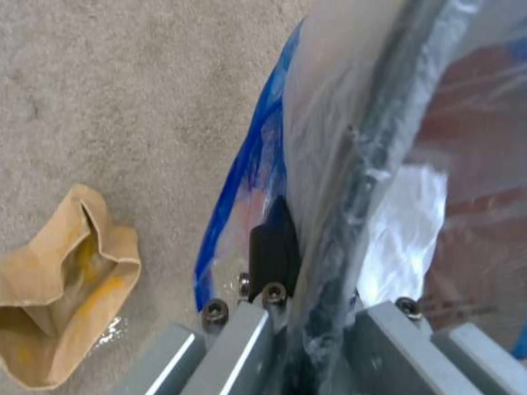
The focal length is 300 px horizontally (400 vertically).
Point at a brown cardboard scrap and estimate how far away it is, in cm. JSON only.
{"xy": [63, 286], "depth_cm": 32.0}
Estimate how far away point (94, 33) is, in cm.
35.9
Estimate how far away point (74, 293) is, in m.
0.347
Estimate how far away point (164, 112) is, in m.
0.388
